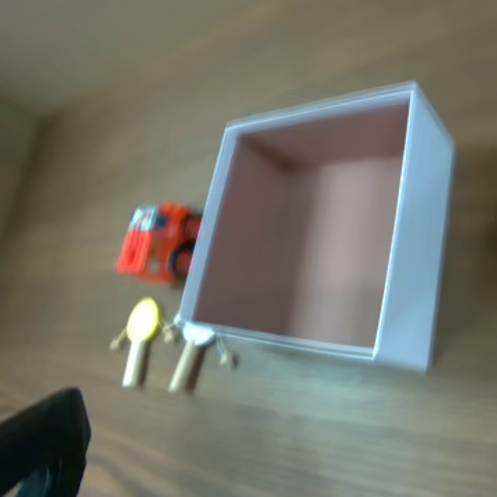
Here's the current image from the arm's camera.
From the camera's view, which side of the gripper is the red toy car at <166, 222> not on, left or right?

right

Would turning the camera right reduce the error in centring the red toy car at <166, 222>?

no

